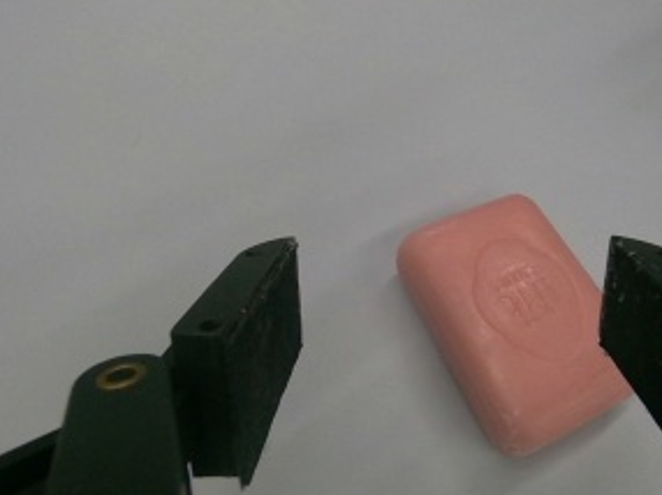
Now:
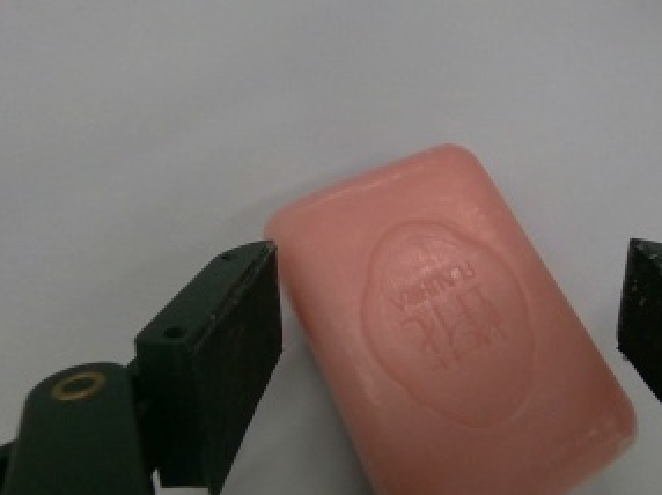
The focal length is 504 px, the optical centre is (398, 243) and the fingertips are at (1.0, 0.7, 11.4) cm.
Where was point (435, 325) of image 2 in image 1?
[519, 300]
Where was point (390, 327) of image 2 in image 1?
[491, 300]
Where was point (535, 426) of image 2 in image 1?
[587, 362]
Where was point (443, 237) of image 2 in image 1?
[519, 248]
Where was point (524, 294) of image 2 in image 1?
[572, 284]
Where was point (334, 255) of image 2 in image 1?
[452, 258]
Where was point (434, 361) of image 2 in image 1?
[520, 322]
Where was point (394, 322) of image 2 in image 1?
[494, 298]
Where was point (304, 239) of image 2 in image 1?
[430, 250]
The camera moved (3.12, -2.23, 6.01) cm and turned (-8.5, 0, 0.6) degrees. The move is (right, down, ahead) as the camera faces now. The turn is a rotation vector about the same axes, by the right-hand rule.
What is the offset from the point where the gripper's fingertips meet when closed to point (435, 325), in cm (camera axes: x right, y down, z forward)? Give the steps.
In image 1: (519, 300)
Lens distortion: small
Corrected for the turn = (519, 300) rotated by (8.5, 0, -0.6) degrees = (519, 224)
Shift in y = 224 - 325 = -101 px
Pixels from centre = 224 - 243 = -19 px
Depth = (focal length * move down - pixels from centre * move ahead) / shift = (504 * (-2.23) - (-19) * 6.01) / (-101) = (-1123.92 - (-114.19)) / (-101) = -1009.73 / (-101) = 10.0 cm
Right of the camera = (x - centre x) * depth / focal length = (435 - 398) * 10.0 / 504 = 0.7 cm
Down from the camera = (y - centre y) * depth / focal length = (325 - 243) * 10.0 / 504 = 1.6 cm
From the fingertips = (right, down, depth) - fingertips = (0.7, 1.6, 10.0) - (1.0, 0.7, 11.4) = (-0.3, 0.9, -1.4) cm
Between the fingers? yes
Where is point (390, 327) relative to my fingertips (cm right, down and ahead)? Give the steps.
In image 1: (491, 300)
Lens distortion: small
Corrected for the turn = (491, 300) rotated by (8.5, 0, -0.6) degrees = (491, 224)
Shift in y = 224 - 327 = -103 px
Pixels from centre = 224 - 243 = -19 px
Depth = (focal length * move down - pixels from centre * move ahead) / shift = (504 * (-2.23) - (-19) * 6.01) / (-103) = (-1123.92 - (-114.19)) / (-103) = -1009.73 / (-103) = 9.8 cm
Right of the camera = (x - centre x) * depth / focal length = (390 - 398) * 9.8 / 504 = -0.2 cm
Down from the camera = (y - centre y) * depth / focal length = (327 - 243) * 9.8 / 504 = 1.6 cm
From the fingertips = (right, down, depth) - fingertips = (-0.2, 1.6, 9.8) - (1.0, 0.7, 11.4) = (-1.2, 0.9, -1.6) cm
Between the fingers? yes
